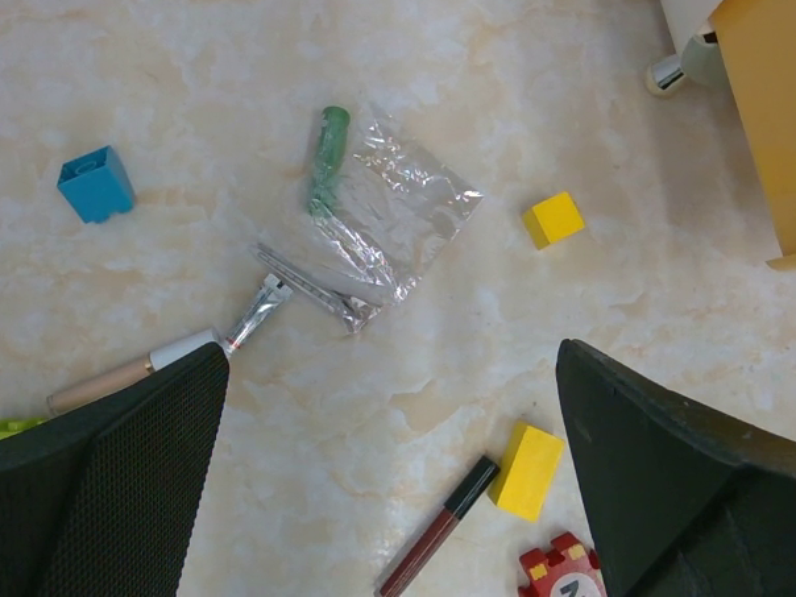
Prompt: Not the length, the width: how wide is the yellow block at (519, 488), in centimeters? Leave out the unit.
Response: 2.9

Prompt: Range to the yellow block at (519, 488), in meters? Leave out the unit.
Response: 0.324

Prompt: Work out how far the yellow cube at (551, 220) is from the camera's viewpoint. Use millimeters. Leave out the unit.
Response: 343

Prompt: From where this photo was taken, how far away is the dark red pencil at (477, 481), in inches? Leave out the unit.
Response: 13.2

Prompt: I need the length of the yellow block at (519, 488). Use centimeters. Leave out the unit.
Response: 4.9

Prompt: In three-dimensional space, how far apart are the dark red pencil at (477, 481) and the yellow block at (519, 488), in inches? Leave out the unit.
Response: 1.0

